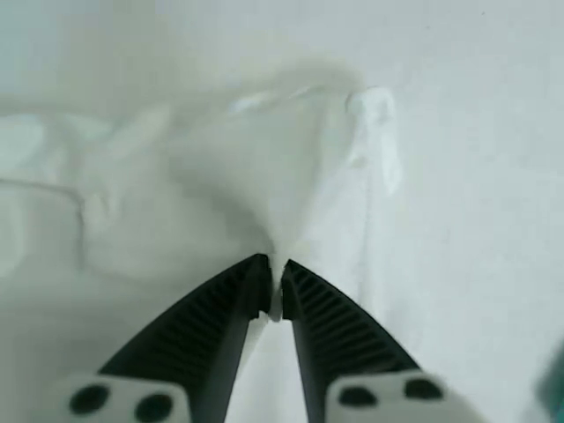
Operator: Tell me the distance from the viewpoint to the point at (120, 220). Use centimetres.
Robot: 15.6 centimetres
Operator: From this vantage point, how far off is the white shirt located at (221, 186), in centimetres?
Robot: 15.8 centimetres
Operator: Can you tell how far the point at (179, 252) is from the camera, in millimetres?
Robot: 157 millimetres
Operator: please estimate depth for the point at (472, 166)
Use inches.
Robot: 8.4 inches
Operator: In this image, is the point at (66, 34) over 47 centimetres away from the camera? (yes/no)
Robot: No
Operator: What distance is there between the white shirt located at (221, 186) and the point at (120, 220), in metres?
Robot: 0.042 metres
